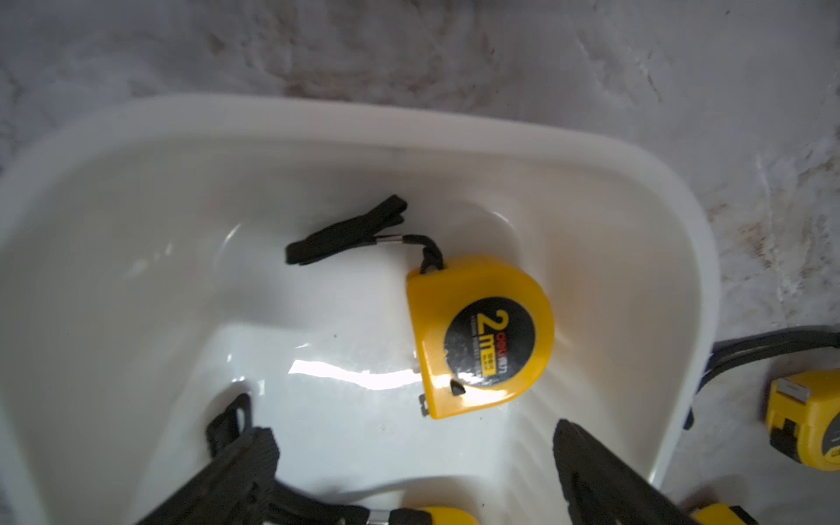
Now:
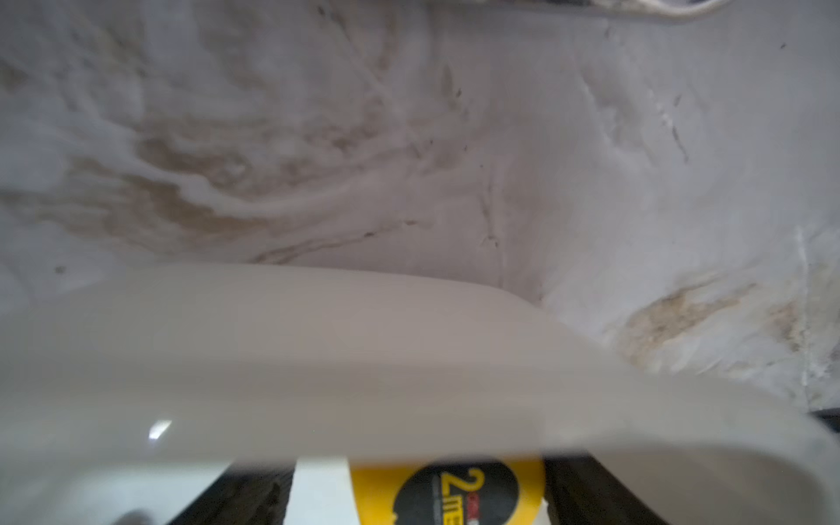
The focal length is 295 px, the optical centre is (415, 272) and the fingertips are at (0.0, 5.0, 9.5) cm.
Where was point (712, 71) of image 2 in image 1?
[674, 33]
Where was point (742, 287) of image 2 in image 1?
[714, 207]
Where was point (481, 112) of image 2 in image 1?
[508, 64]
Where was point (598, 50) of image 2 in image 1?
[589, 18]
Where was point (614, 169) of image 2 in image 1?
[605, 106]
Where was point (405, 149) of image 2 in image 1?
[455, 92]
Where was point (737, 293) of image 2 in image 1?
[711, 212]
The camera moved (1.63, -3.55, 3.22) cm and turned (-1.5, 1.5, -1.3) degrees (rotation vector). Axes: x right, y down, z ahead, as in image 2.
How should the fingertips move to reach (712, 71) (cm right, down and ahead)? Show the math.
Match in image 1: (674, 33)
Lens distortion: small
Without the rotation = (674, 33) rotated by (1.5, -1.5, 1.3) degrees = (671, 32)
Parallax in x = 671 - 712 = -41 px
Pixels from centre = 671 - 415 = 256 px
Depth = (focal length × move right - pixels from centre × move ahead) / parallax = (295 × 1.63 - 256 × 3.22) / (-41) = (480.85 - 824.32) / (-41) = -343.47 / (-41) = 8.4 cm
Right of the camera ≈ 8.4 cm
Down from the camera ≈ -5.4 cm
From the fingertips = (right, down, depth) - fingertips = (8.4, -5.4, 8.4) - (0.0, 5.0, 9.5) = (8.4, -10.4, -1.1) cm
Would closing now pinch that exact spot? no
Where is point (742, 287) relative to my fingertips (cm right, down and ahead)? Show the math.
Match in image 1: (714, 207)
Lens distortion: small, but non-square pixels can throw off triangulation
Depth ≈ 11.2 cm
Right of the camera = (x - centre x) × depth / focal length = (742 - 415) × 11.2 / 295 = 12.4 cm
Down from the camera = (y - centre y) × depth / focal length = (287 - 272) × 11.2 / 295 = 0.6 cm
From the fingertips = (right, down, depth) - fingertips = (12.4, 0.6, 11.2) - (0.0, 5.0, 9.5) = (12.4, -4.4, 1.7) cm
Would closing now pinch that exact spot? no
